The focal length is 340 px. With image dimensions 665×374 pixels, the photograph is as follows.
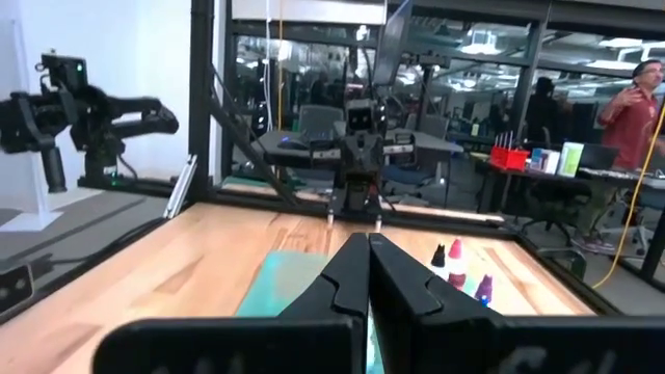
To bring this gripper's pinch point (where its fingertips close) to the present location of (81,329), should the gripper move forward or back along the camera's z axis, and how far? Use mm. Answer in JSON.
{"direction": "forward", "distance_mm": 242}

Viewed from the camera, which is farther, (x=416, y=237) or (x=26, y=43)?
(x=26, y=43)

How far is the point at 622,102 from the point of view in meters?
2.47

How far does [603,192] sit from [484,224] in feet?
8.85

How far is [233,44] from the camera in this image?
2.92m

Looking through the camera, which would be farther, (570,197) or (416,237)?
(570,197)

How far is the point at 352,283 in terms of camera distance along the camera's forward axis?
70 millimetres

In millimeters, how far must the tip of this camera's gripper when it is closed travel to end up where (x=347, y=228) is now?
624

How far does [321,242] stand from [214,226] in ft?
0.69

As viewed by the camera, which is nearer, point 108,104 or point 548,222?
point 108,104

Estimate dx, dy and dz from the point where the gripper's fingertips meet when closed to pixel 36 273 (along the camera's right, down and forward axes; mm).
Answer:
(-357, 80, 277)

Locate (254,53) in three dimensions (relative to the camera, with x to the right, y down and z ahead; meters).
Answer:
(-0.727, -1.192, 2.966)

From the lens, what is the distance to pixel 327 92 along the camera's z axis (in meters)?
3.07

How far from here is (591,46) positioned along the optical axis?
299.7 cm

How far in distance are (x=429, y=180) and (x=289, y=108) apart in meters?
1.44

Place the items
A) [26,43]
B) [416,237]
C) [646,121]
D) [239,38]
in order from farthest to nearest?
[239,38]
[646,121]
[26,43]
[416,237]

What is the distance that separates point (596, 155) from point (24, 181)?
3499 millimetres

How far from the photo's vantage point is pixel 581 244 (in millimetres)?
2767

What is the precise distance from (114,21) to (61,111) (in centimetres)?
211.3

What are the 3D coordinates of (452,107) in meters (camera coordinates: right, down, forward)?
(1.095, -0.765, 3.176)

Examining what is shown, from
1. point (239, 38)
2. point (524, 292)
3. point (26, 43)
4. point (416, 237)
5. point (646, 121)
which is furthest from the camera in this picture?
point (239, 38)

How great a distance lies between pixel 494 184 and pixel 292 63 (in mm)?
1981

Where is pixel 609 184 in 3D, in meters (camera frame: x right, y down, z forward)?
(1.672, -0.025, 2.045)

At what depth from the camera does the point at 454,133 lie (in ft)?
10.55

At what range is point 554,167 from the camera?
2.11 meters

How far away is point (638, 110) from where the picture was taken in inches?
94.35

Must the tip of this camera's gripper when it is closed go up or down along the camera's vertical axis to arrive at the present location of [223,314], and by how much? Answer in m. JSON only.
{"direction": "down", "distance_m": 0.132}
